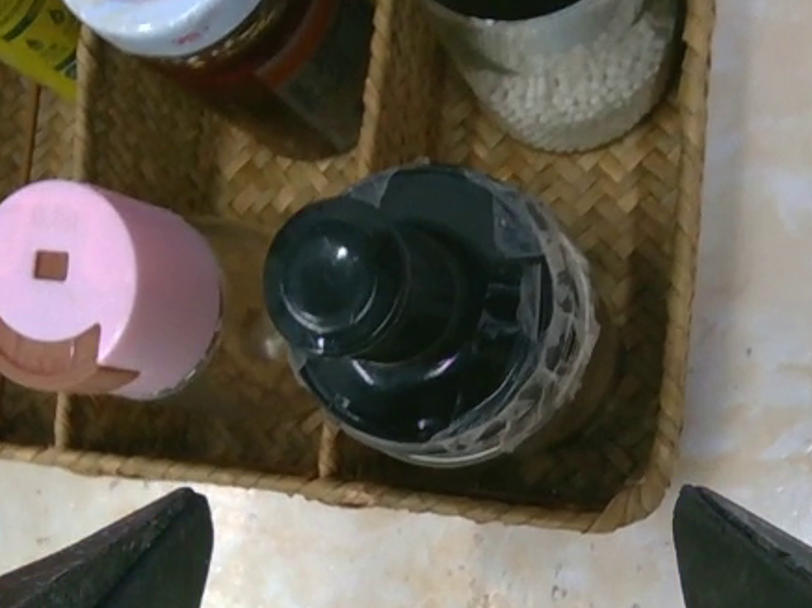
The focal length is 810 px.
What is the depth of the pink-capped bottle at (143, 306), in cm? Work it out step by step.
Real span ≈ 4.5 cm
Opposite edges: (131, 398), (158, 206)
Span in pixels = √((158 − 131)² + (398 − 206)²) = 194 px
Depth = focal length × real span ÷ span in pixels = 810 × 4.5 ÷ 194 = 18.8 cm
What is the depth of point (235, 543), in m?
0.283
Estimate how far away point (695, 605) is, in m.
0.138
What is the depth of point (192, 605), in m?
0.138
